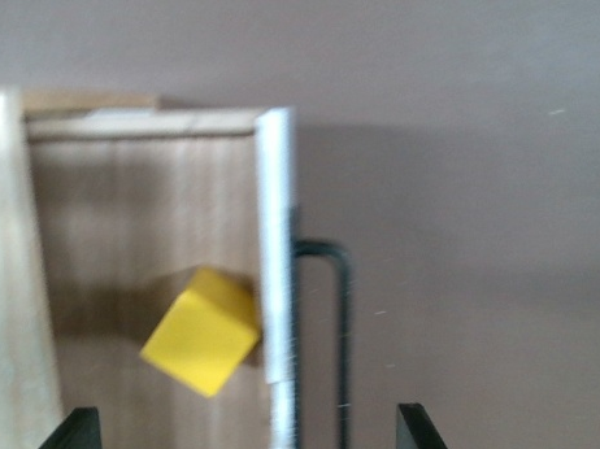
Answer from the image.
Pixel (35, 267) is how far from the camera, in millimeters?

~229 mm

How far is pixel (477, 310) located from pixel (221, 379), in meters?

~0.266 m

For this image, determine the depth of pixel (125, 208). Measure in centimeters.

~27.8 cm

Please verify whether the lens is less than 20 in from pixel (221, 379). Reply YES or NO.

YES

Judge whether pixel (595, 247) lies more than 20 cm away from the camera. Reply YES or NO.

YES

